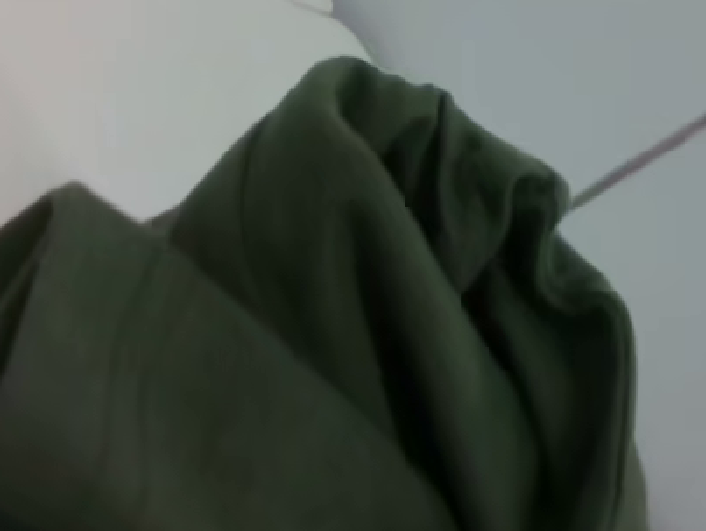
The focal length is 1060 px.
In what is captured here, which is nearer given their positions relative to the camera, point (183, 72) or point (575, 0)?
point (183, 72)

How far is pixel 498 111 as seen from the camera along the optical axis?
0.65 m

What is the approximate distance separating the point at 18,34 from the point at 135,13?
8.7 centimetres

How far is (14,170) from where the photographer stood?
13.08 inches

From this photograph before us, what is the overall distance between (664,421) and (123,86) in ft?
1.23

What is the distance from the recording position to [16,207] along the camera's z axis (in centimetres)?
32.4

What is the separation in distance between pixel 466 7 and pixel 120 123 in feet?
1.06

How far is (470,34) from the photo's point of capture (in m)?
0.66

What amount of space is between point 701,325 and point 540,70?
0.582ft

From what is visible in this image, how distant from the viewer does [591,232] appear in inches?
24.80

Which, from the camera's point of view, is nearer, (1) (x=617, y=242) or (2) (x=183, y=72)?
(2) (x=183, y=72)

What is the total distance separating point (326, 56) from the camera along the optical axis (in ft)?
2.03

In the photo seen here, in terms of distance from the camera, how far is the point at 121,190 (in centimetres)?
37.4

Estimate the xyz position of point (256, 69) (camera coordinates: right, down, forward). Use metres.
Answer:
(-0.047, -0.097, 0.524)

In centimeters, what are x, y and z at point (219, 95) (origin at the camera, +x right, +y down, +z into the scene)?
(-5.9, -7.6, 47.6)

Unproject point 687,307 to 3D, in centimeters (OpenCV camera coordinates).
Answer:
(19.2, 2.4, 60.8)

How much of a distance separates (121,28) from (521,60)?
28.7cm

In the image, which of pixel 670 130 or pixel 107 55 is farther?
pixel 670 130

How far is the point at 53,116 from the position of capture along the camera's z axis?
0.36m

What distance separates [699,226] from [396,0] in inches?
9.35

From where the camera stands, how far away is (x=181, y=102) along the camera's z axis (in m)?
0.44
